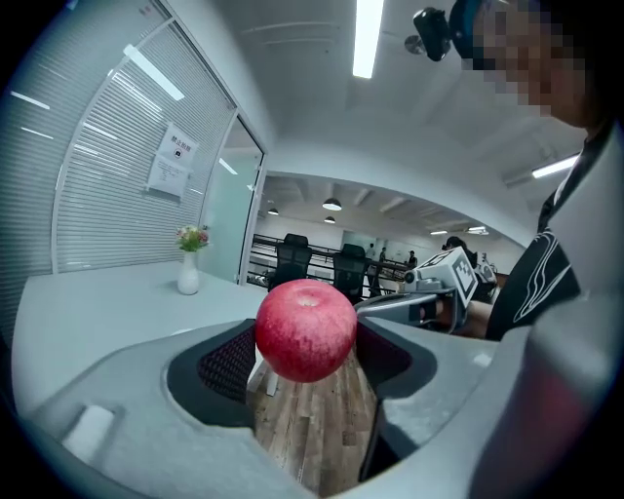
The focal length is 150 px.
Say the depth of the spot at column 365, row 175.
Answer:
215 centimeters
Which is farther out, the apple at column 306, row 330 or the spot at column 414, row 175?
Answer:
the spot at column 414, row 175
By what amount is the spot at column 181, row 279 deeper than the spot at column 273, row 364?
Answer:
47 centimeters
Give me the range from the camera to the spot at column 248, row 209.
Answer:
214 centimeters
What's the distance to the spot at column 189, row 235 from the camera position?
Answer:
53 centimeters
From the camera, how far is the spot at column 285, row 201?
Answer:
445 centimeters
